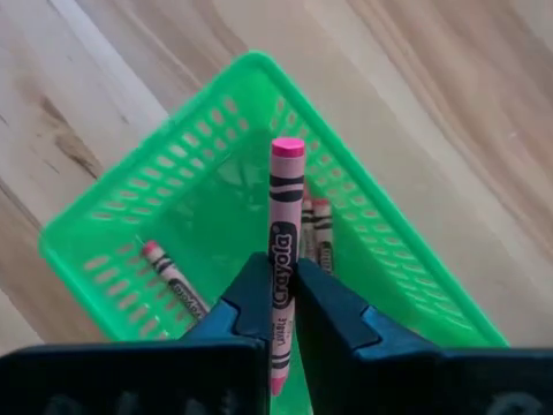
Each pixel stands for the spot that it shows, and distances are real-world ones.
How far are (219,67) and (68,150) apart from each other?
9.1 centimetres

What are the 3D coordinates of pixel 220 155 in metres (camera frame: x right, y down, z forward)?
(-0.028, -0.026, 0.185)

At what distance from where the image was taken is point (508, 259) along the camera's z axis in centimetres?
19.4

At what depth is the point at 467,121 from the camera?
7.52 inches

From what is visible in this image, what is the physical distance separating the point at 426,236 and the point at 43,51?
222 millimetres

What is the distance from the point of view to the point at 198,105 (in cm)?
13.5

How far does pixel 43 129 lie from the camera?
19.2 cm

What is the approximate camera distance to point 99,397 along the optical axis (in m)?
0.036

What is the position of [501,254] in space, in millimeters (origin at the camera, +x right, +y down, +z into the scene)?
(113, 24, 193)

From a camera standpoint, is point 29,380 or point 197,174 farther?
point 197,174

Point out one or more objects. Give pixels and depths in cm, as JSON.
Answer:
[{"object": "green bin", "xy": [169, 196], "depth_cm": 18.5}]

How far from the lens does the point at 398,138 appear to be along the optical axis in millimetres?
191

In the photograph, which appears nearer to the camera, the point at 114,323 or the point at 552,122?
the point at 114,323

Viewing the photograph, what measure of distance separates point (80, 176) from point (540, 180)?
236mm

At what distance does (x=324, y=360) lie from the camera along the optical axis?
0.243ft

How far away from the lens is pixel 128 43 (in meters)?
0.190

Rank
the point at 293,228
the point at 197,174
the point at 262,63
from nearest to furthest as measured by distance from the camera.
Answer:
the point at 293,228, the point at 262,63, the point at 197,174

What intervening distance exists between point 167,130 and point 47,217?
0.352 feet
